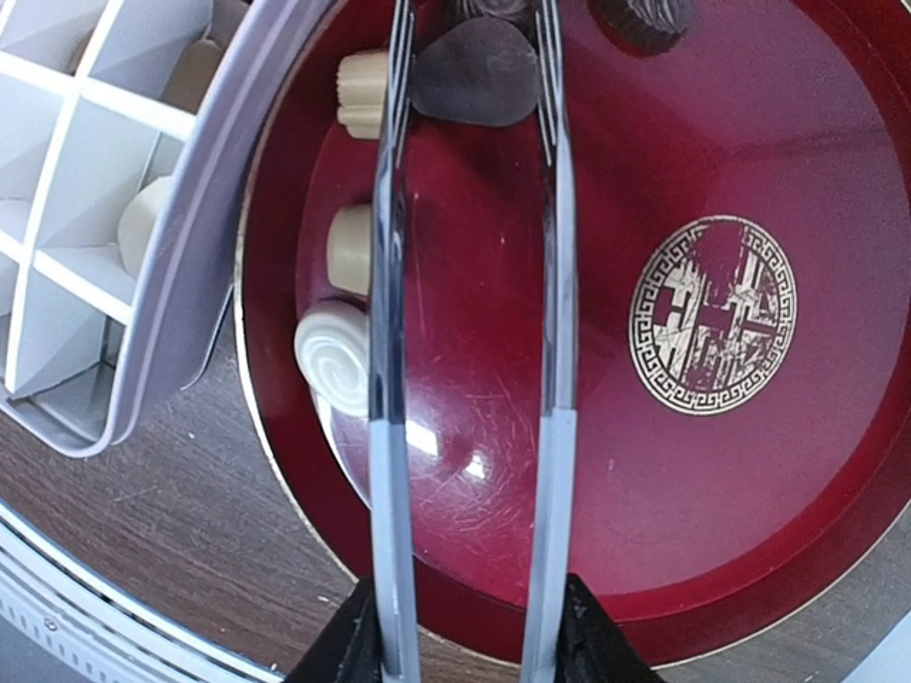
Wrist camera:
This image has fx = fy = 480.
**Question:** Is the gap between the gripper fingertips and the white divided box at (90, 134) larger than 6.2 centimeters, measured in a straight line?
**Answer:** yes

**Question:** In this wrist camera shot, should the red plate at (745, 155) be moved to the right or to the left to line up with the gripper?
**Answer:** left

**Question:** I need the gripper to get away from the red plate at (745, 155). In the image, should it go down or up?
**Answer:** down

**Question:** The red plate at (745, 155) is staying where it is; to get the white divided box at (90, 134) there, must it go farther from the camera or closer to it?
**Answer:** farther

